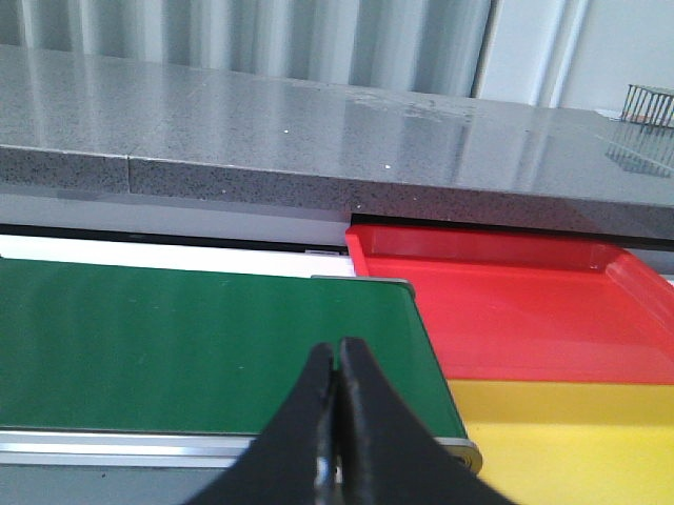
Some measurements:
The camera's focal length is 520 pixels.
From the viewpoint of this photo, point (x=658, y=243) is 59.4 centimetres away.
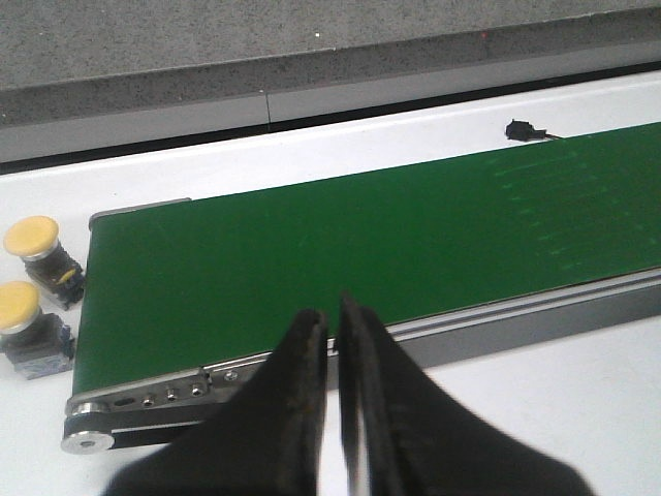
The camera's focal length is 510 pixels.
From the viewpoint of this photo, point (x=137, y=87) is 51.0 centimetres away.
